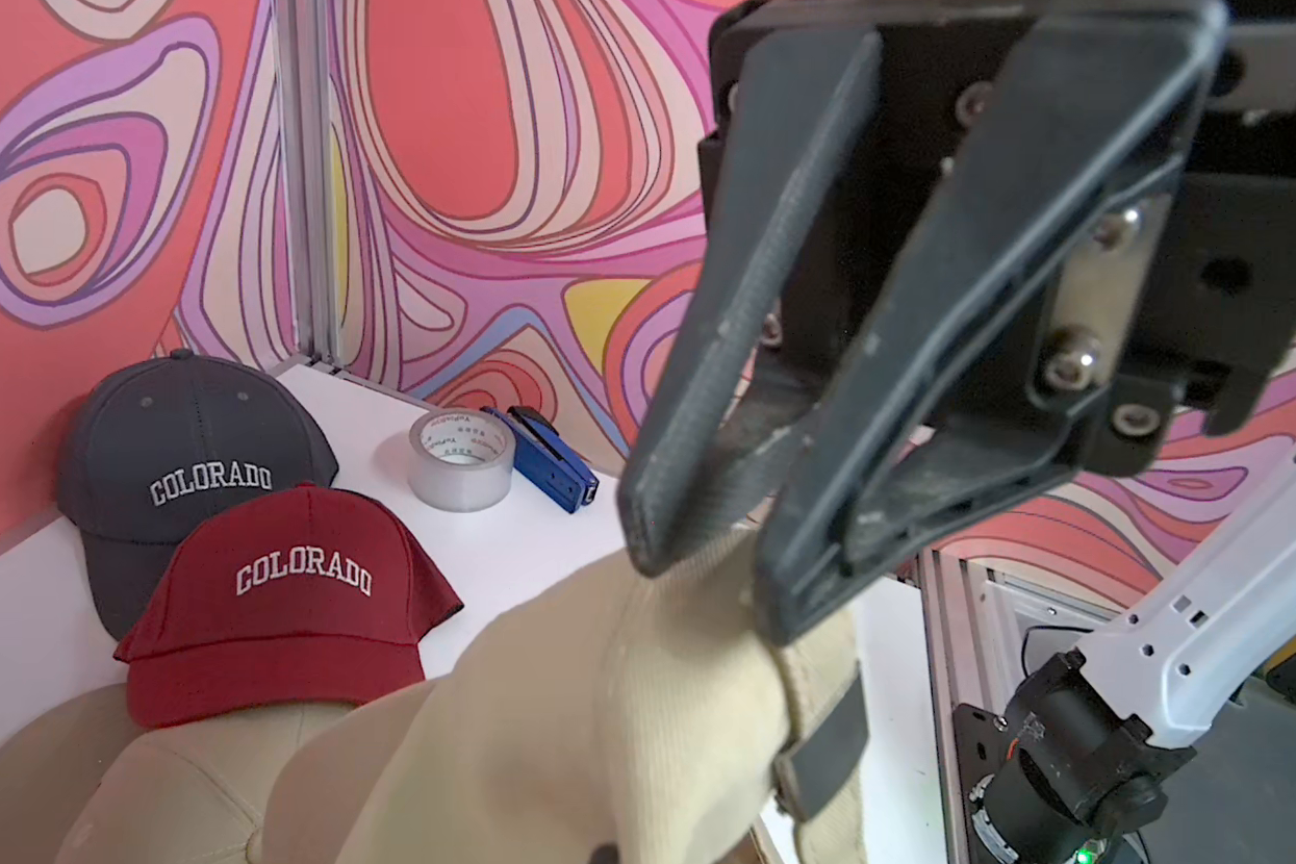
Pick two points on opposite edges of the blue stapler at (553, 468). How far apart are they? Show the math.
Physical span ≈ 12.9 cm
Opposite edges: (504, 414), (587, 505)
Span in pixels = √((587 - 504)² + (505 - 414)²) = 123 px
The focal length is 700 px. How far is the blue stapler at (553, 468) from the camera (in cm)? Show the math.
Depth = focal length × physical span / span in pixels = 700 × 12.9 / 123 = 73.4 cm
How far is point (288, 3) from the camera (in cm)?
65.3
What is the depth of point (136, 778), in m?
0.31
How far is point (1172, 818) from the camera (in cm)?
54.1
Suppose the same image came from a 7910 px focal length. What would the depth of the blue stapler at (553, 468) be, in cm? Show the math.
Depth = focal length × physical span / span in pixels = 7910 × 12.9 / 123 = 829.6 cm
